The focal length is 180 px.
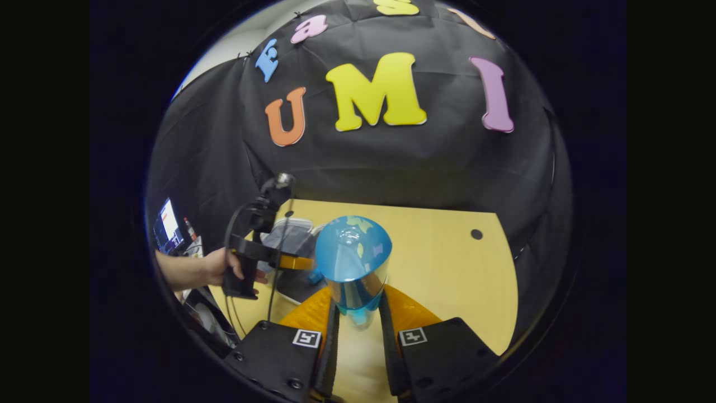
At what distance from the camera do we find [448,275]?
1.424 feet

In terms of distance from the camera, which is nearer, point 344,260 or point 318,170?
point 344,260

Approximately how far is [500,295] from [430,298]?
202 mm

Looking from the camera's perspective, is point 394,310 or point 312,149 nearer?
point 394,310

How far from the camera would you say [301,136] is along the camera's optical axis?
2.340 ft

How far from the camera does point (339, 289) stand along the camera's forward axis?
76mm

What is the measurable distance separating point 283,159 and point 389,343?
860 millimetres

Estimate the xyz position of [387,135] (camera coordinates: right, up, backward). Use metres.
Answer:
(0.125, 0.358, -0.627)

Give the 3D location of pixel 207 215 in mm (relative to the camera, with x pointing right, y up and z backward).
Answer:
(-883, 21, -835)

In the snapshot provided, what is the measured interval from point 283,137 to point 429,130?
1.981 ft

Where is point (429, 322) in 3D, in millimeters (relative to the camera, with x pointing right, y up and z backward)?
(41, -64, -79)

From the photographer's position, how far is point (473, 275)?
407 mm

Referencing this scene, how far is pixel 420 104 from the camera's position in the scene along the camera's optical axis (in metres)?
0.513

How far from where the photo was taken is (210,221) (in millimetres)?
858

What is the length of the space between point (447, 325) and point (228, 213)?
3.624ft

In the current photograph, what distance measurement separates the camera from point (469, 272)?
420 millimetres

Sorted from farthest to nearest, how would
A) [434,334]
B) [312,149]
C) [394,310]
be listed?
[312,149], [394,310], [434,334]

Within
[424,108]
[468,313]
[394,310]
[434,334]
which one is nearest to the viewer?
[434,334]

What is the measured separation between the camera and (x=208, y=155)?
655mm

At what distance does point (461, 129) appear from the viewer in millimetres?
511

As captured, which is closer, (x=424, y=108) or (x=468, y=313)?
(x=468, y=313)

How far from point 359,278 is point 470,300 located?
0.448 meters

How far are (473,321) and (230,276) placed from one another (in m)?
0.511
